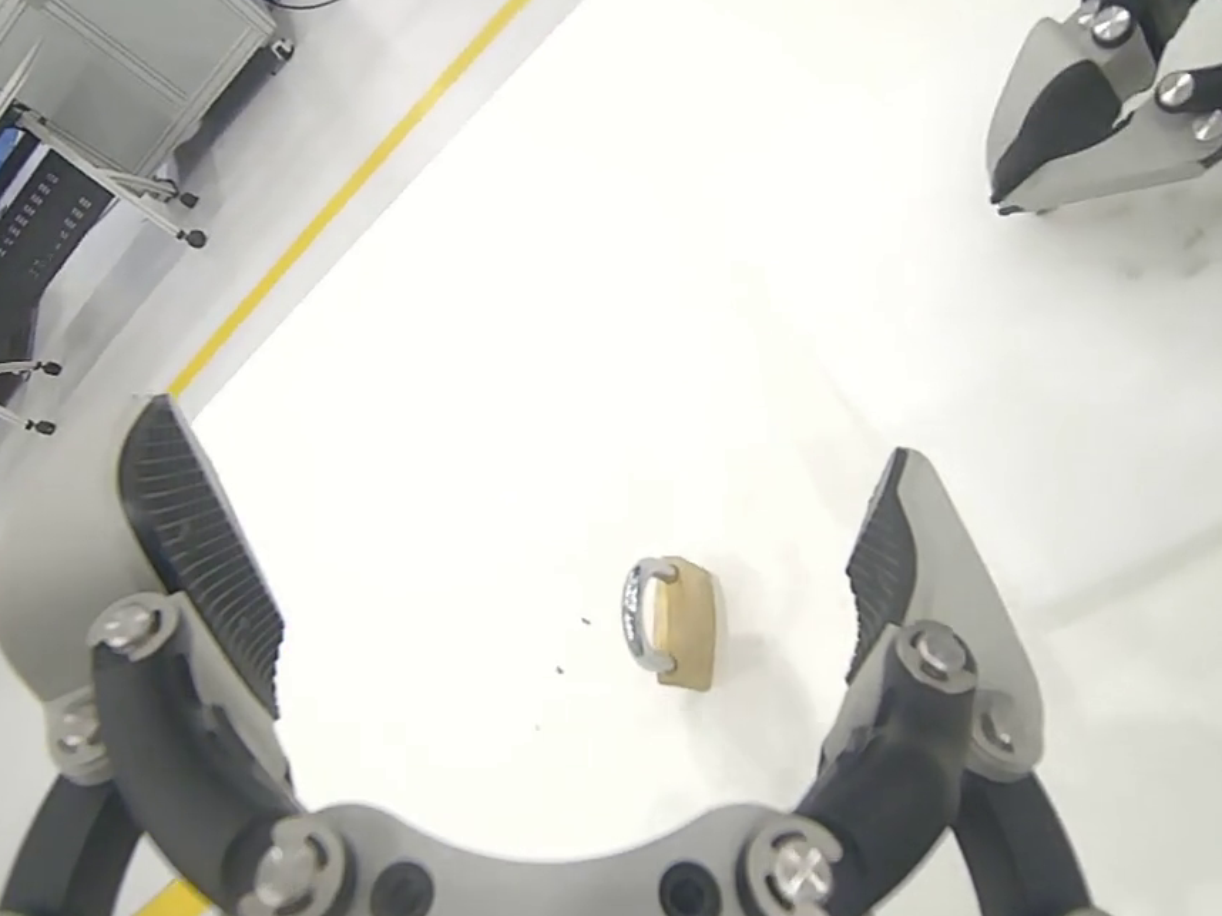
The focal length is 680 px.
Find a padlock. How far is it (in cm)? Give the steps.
Location: (677, 621)
Edge pixels: (665, 684), (673, 557)
Apparent size = √((673 − 665)² + (684 − 557)²) = 127 px
True size ≈ 4.4 cm
Distance = focal length × true size / apparent size = 680 × 4.4 / 127 = 23.6 cm
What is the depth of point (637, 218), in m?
0.359
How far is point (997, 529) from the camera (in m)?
0.225
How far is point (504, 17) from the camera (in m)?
1.893
